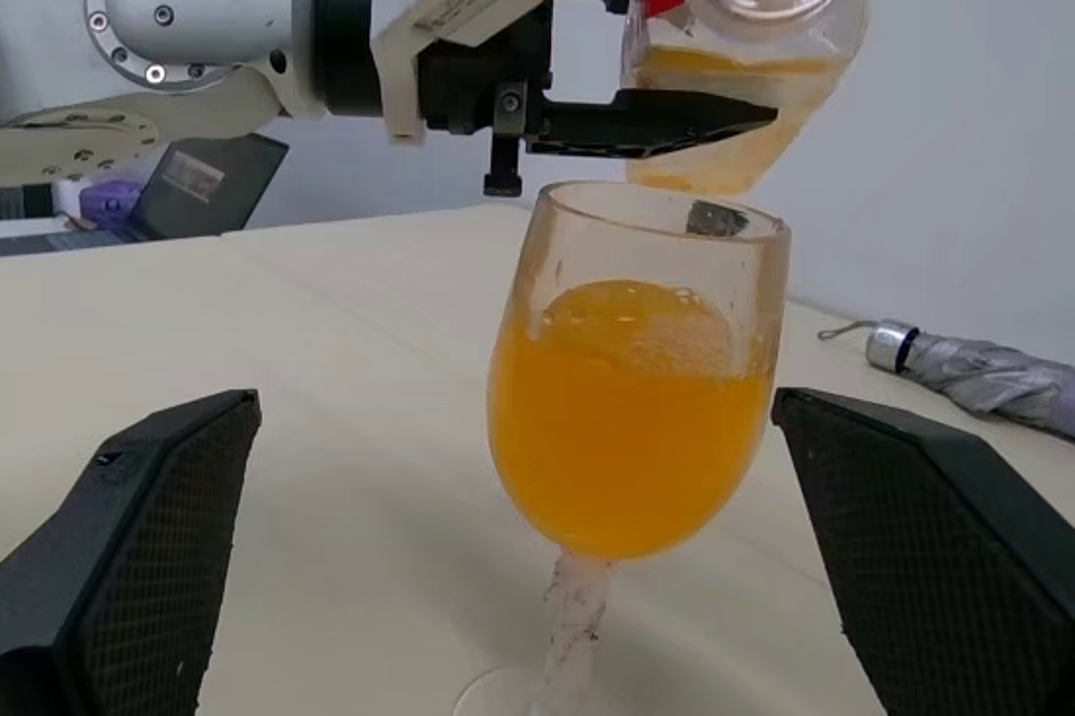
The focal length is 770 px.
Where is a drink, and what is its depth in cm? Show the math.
Position in the image: (626, 423)
Opposite edges: (490, 395), (755, 445)
Apparent size = sqrt((755 - 490)^2 + (445 - 395)^2) = 270 px
True size ≈ 6.4 cm
Distance = focal length * true size / apparent size = 770 * 6.4 / 270 = 18.3 cm
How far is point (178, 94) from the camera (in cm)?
23.2
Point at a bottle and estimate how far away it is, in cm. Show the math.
Position in the image: (747, 12)
Opposite edges: (626, 33), (864, 33)
Apparent size = 864 - 626 = 238 px
True size ≈ 6.0 cm
Distance = focal length * true size / apparent size = 770 * 6.0 / 238 = 19.4 cm
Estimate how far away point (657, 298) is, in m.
0.164
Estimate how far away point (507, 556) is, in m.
0.329
